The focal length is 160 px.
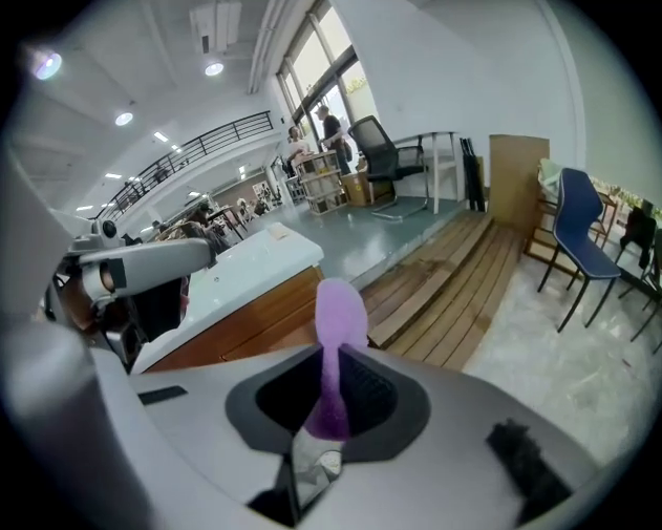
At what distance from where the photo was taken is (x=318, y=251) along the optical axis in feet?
1.03

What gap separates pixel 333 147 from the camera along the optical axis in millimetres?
2062

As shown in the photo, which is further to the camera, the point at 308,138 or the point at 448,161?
the point at 308,138

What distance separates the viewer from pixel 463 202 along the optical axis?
1366mm

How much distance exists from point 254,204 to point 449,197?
6192mm

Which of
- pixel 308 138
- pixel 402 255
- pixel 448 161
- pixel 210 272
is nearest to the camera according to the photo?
pixel 210 272

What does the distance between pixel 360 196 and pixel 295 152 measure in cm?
155.3

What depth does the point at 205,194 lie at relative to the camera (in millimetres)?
4807

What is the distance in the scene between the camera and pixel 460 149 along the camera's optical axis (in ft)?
3.72

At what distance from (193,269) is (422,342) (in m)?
0.89

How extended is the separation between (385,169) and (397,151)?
0.636 feet

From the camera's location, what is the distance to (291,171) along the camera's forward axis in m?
4.51

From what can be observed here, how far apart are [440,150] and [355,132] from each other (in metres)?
1.02

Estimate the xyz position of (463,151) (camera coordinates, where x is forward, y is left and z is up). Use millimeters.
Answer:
(1139, -1373, 1196)

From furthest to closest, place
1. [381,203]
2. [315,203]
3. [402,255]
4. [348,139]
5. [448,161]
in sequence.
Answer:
[348,139] > [315,203] > [381,203] > [448,161] > [402,255]

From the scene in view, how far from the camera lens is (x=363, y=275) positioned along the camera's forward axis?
3.173ft

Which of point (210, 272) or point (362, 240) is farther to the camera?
point (362, 240)

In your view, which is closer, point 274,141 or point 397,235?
point 397,235

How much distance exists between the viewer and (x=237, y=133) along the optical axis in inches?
154.52

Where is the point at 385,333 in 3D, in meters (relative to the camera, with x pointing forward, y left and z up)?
(0.695, -0.259, -0.326)

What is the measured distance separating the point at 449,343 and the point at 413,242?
740 millimetres

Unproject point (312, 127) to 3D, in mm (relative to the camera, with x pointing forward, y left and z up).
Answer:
(3372, 514, 3600)

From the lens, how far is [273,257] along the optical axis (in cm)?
34.5
